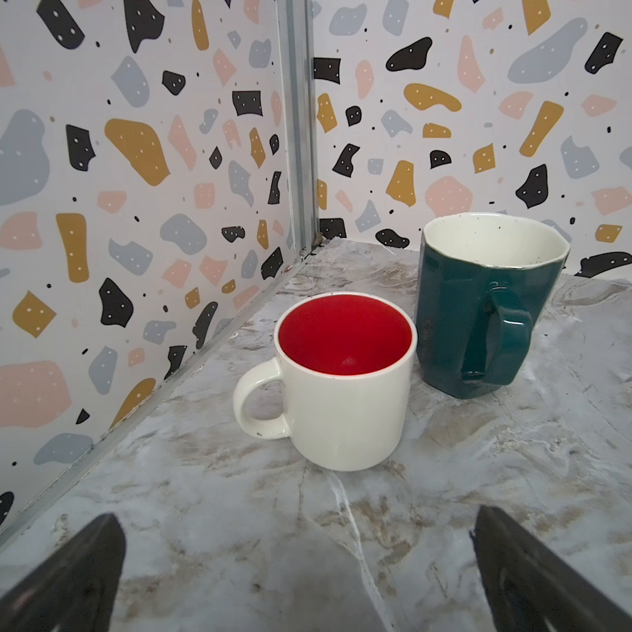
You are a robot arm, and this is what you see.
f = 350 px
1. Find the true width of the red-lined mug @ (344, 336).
Approximately 82 millimeters.
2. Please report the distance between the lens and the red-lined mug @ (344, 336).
Approximately 252 millimeters.
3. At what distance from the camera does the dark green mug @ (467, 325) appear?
Approximately 221 millimeters.
